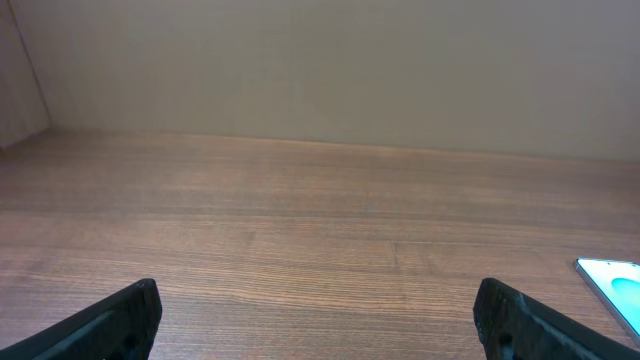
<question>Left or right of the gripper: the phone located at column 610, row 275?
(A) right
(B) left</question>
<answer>A</answer>
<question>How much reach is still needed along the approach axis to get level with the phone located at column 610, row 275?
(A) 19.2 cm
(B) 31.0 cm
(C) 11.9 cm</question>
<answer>A</answer>
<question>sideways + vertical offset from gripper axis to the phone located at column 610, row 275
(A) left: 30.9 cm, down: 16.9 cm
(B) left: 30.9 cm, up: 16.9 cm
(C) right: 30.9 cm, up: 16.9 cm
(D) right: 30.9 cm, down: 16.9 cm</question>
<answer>D</answer>
